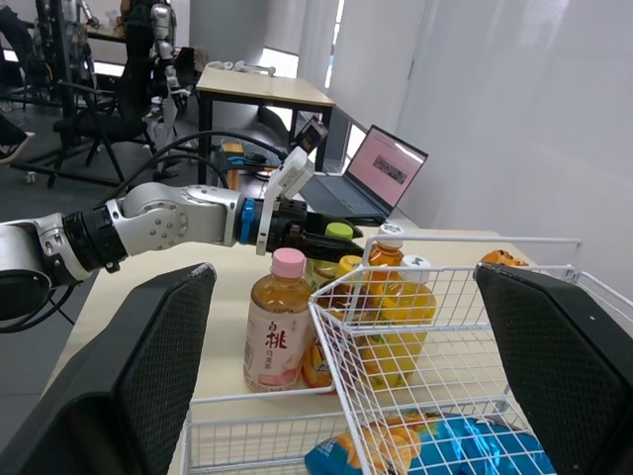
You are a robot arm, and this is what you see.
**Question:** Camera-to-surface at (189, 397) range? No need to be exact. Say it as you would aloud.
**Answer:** eight centimetres

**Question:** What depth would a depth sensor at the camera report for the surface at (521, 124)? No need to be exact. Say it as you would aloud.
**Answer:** ninety-one centimetres

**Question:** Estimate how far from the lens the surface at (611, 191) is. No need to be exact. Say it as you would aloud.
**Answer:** seventy-three centimetres

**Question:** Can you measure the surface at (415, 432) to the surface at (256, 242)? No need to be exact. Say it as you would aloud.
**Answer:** twenty-three centimetres

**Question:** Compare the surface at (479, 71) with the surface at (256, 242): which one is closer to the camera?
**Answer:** the surface at (256, 242)

